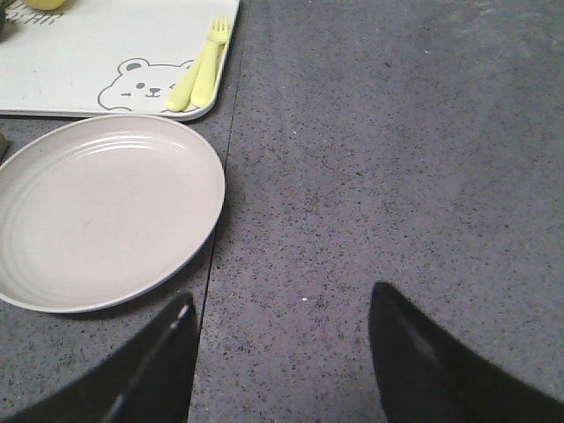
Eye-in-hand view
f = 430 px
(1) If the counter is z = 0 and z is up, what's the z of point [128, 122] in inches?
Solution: roughly 0.9 inches
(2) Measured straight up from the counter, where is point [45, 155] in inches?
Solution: roughly 0.6 inches
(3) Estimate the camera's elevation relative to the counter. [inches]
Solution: roughly 11.5 inches
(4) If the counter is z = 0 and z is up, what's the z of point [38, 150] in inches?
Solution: roughly 0.8 inches
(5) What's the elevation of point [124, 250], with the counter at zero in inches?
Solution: roughly 0.0 inches
